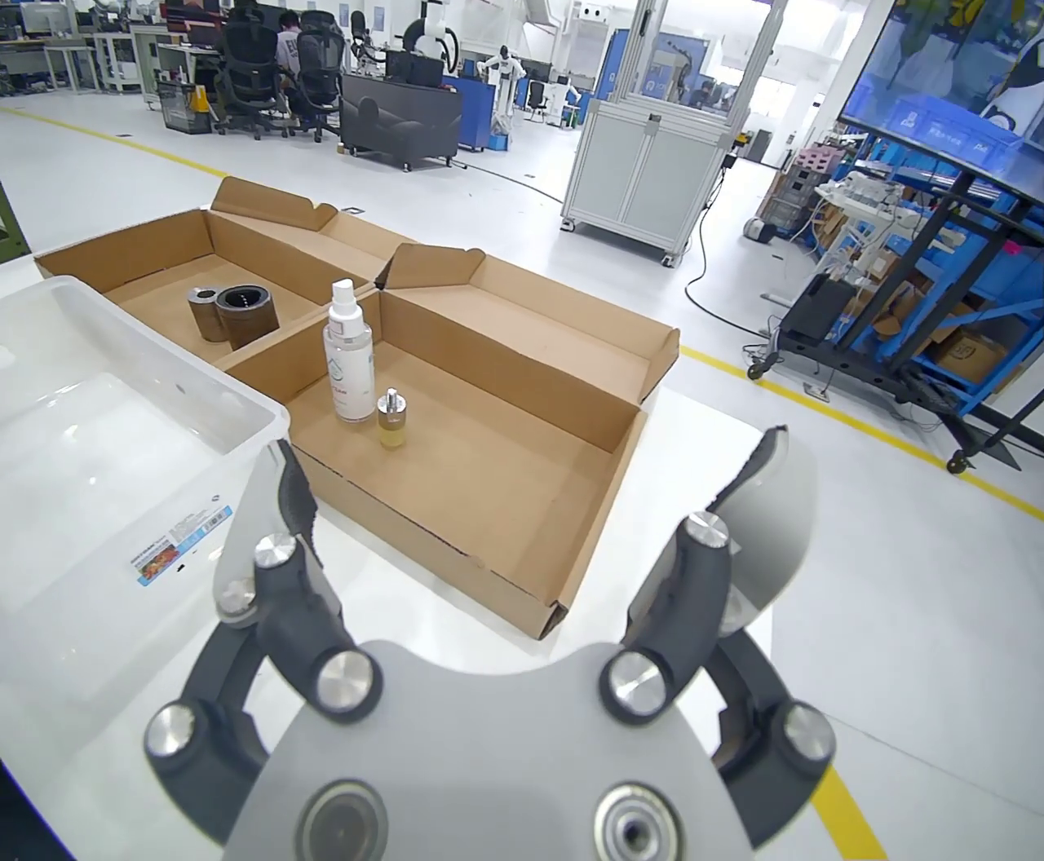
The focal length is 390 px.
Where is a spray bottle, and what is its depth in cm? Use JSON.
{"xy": [346, 336], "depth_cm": 32.2}
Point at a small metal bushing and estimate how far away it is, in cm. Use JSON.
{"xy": [245, 309], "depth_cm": 37.3}
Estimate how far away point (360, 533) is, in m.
0.310
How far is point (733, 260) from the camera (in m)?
2.876
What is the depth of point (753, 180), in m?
4.799
